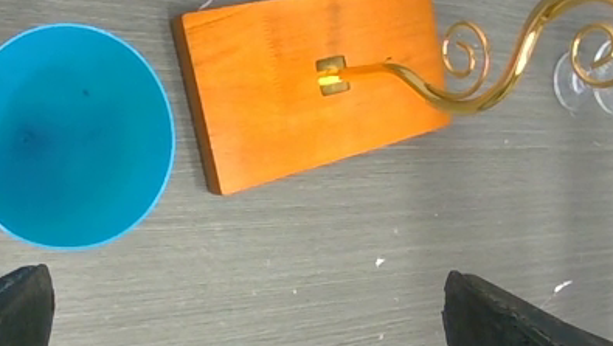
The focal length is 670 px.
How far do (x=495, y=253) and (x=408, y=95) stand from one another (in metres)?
0.18

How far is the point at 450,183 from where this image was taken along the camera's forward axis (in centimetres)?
58.2

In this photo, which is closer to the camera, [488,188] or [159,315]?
[159,315]

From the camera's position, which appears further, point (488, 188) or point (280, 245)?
point (488, 188)

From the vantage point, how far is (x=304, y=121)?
0.47 metres

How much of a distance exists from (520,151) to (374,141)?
7.39 inches

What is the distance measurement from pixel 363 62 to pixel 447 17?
0.376 ft

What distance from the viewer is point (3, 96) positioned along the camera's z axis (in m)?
0.30

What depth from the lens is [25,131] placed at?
0.34 m

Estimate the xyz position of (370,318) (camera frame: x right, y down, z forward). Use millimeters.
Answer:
(50, 117, 539)

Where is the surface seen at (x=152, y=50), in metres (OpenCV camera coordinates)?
(-0.100, -0.079, 0.431)

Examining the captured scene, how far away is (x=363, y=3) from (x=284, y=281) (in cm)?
21.2

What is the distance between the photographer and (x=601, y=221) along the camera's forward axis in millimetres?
699

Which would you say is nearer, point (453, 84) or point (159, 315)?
point (159, 315)

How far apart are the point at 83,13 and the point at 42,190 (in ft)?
0.46

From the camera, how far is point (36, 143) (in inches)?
13.70

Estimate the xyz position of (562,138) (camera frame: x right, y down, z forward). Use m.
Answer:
(0.244, -0.032, 0.661)

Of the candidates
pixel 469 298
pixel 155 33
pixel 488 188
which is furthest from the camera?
pixel 488 188

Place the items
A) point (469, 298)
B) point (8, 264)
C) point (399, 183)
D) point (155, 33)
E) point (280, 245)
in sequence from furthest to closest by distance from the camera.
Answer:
point (399, 183)
point (280, 245)
point (155, 33)
point (8, 264)
point (469, 298)

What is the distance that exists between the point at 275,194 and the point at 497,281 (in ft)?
0.82

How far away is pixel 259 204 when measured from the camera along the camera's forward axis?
0.48 m

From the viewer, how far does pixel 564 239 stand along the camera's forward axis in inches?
26.29

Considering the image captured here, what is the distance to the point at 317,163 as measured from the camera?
483mm
